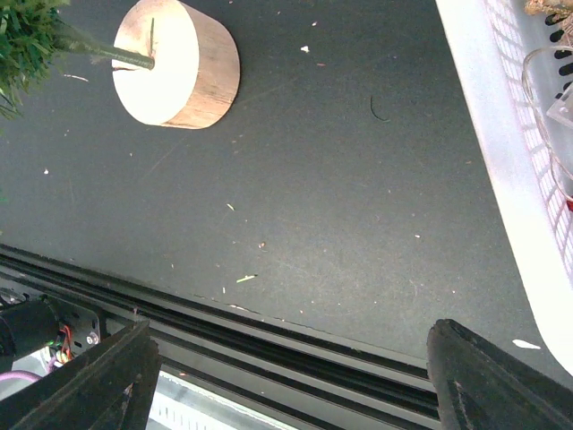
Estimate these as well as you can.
[request] What depth does the camera see the stump located at column 175, row 63 at?
[reply] 10.0 inches
[request] Roughly how far is the stump located at column 175, row 63 from the point at column 43, row 364 in the actual scene?
[reply] 19.5 inches
[request] how far behind the point at column 302, row 241, depth-wise, is the point at column 43, row 364?
[reply] 8.7 inches
